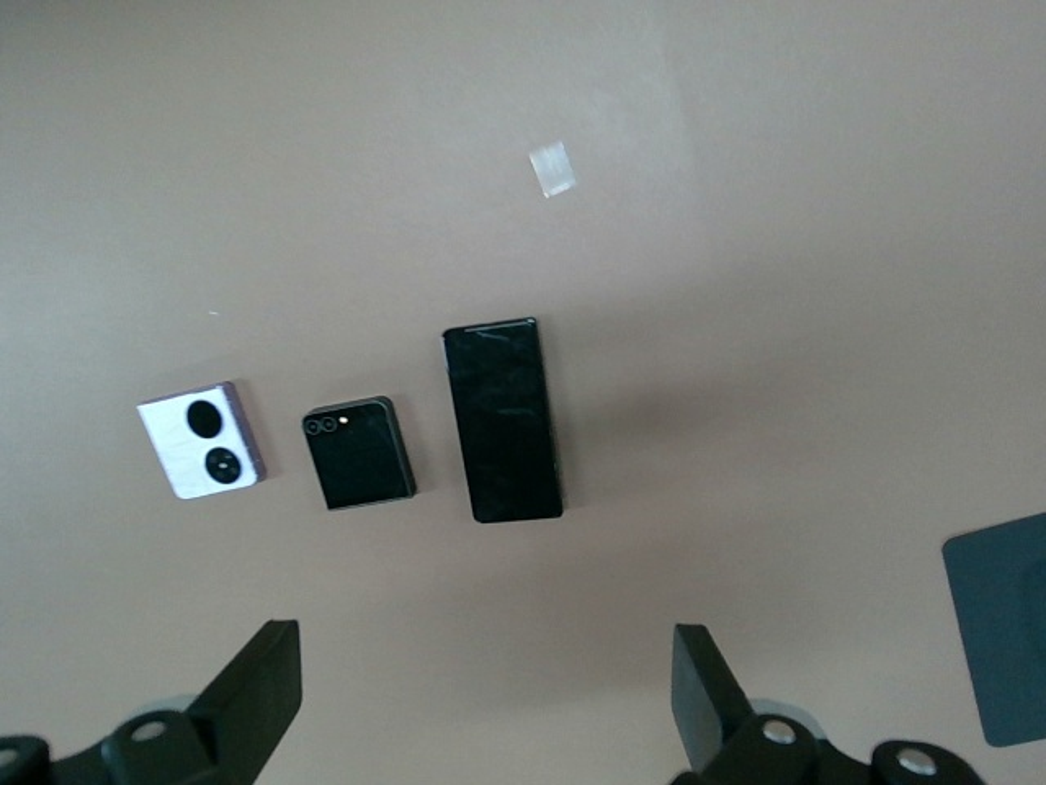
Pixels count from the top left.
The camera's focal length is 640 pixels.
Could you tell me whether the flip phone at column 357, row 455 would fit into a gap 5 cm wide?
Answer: No
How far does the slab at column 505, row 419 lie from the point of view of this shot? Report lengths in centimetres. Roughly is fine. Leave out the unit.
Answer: 47
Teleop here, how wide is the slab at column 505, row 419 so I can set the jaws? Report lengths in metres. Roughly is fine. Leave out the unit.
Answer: 0.07
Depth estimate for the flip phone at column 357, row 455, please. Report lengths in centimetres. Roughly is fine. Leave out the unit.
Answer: 49
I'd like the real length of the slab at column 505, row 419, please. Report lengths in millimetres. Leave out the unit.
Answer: 153
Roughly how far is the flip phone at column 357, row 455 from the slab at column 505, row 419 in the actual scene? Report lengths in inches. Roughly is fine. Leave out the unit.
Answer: 5
